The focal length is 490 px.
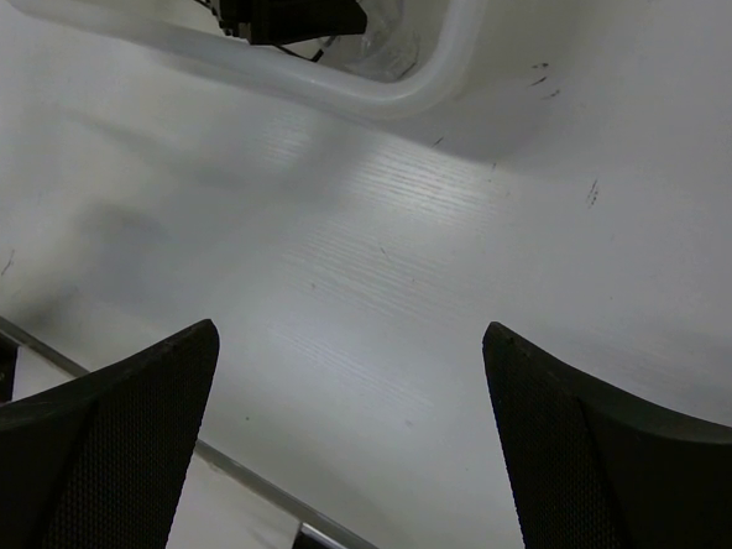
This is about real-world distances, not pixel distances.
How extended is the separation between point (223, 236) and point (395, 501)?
0.281 metres

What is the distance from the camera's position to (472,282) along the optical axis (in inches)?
14.51

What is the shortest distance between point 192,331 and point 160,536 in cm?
4.9

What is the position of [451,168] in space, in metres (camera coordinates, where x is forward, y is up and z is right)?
(0.369, 0.081, 0.065)

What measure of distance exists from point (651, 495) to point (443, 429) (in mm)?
341

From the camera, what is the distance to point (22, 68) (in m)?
0.554

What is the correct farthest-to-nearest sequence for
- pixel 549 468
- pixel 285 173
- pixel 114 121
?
pixel 114 121, pixel 285 173, pixel 549 468

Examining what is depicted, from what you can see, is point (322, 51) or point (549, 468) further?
point (322, 51)

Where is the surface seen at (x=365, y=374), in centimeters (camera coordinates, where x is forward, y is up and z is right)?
(41.0, -8.4, -0.1)

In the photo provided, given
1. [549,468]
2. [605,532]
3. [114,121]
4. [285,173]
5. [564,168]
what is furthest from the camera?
[114,121]

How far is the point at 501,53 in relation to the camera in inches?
13.69

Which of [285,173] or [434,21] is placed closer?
[434,21]

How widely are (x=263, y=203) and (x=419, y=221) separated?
0.147 meters

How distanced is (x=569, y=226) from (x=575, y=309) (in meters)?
0.059

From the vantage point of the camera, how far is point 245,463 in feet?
1.537

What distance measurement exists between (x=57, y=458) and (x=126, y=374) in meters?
0.026

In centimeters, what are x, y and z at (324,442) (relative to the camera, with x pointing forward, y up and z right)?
(43.1, -14.8, -3.7)

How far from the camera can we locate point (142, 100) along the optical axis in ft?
1.592

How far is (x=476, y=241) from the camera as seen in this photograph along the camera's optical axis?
0.365m

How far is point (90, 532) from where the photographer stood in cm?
8.3

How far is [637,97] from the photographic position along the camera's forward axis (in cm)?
31.6

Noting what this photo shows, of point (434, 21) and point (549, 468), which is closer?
point (549, 468)

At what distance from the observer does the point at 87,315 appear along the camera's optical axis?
54.2cm
